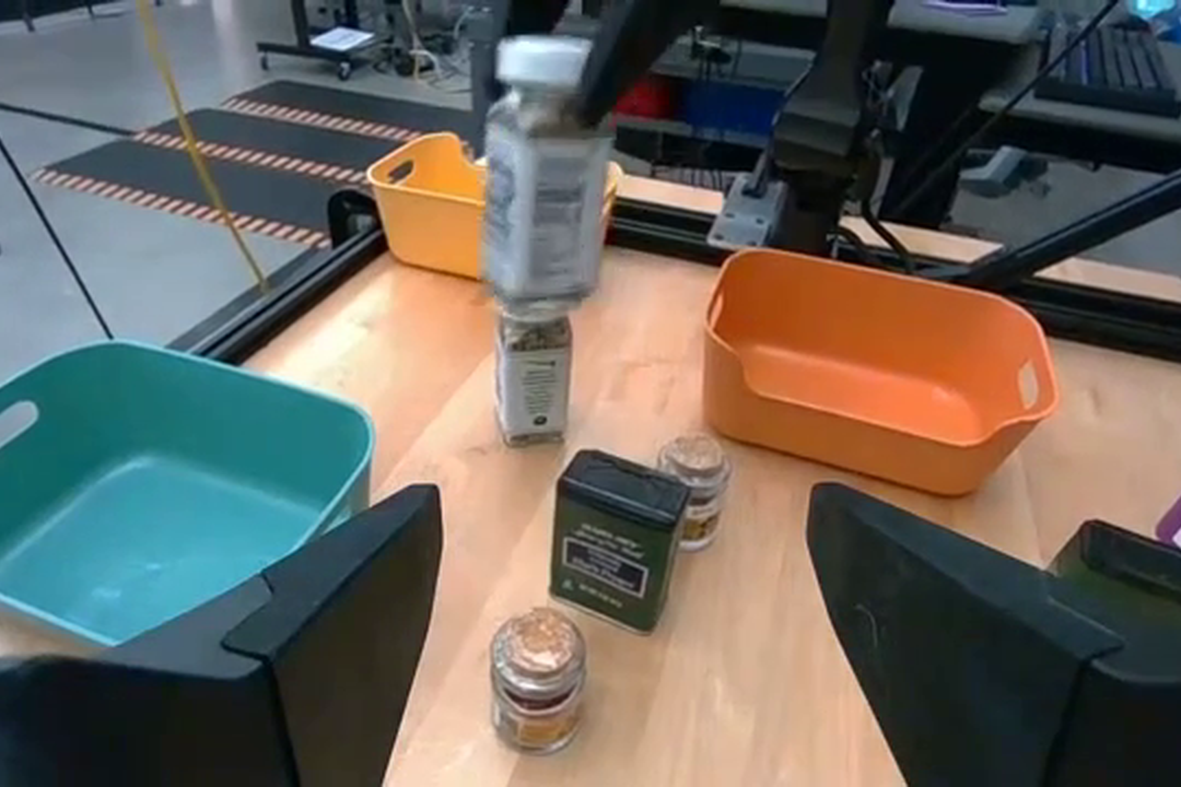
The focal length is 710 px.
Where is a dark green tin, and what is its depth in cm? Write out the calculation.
Pixel: (617, 543)
Opposite edges: (555, 526), (674, 554)
Apparent span = sqrt((674 - 555)^2 + (554 - 526)^2) = 122 px
Actual span: about 5.7 cm
Distance from the camera = focal length * actual span / apparent span = 710 * 5.7 / 122 = 33.2 cm
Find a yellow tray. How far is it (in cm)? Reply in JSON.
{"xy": [429, 202], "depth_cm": 58.0}
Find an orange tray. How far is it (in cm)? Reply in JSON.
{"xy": [875, 366], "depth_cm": 53.4}
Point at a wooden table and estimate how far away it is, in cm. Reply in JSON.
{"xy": [843, 722], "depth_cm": 32.2}
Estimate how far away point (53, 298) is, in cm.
213.4
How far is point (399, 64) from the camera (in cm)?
396.5
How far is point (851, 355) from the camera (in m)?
0.537
